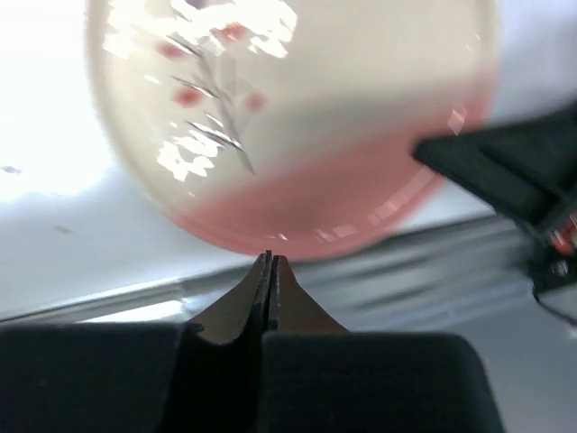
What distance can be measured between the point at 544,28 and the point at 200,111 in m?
0.245

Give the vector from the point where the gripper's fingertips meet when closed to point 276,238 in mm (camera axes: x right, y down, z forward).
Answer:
(-1, -4, 87)

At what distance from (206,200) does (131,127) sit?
59 millimetres

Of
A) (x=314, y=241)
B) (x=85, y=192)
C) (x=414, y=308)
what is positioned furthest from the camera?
(x=414, y=308)

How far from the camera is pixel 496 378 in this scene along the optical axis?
37.6 cm

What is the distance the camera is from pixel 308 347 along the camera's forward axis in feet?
0.107

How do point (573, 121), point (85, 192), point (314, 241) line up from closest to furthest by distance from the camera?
point (573, 121) < point (85, 192) < point (314, 241)

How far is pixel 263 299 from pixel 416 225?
211mm

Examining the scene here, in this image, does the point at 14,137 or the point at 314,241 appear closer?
the point at 14,137

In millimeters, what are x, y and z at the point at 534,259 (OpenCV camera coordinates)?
(230, 38, 325)

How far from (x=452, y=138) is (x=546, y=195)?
0.057 m

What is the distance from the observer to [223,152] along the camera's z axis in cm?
21.1

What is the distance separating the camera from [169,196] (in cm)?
21.2

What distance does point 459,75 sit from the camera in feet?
0.765

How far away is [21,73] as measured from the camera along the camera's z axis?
0.567 ft

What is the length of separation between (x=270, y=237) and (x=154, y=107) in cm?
10.5

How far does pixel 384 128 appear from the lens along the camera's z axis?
9.13 inches

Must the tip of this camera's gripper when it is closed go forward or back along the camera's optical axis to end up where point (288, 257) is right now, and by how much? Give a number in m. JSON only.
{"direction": "forward", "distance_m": 0.087}

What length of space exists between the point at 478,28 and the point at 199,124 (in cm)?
18.9

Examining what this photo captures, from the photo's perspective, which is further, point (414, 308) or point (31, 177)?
point (414, 308)

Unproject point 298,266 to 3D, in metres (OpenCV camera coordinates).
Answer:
(0.008, 0.035, 0.256)

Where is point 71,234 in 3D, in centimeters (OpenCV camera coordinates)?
(-12.7, 1.0, 20.6)

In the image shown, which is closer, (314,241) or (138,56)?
(138,56)

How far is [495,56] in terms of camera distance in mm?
239

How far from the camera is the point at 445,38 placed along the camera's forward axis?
0.729 feet

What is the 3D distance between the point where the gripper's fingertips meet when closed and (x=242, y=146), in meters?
0.091

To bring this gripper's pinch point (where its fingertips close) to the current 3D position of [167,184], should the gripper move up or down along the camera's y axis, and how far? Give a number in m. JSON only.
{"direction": "up", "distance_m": 0.038}
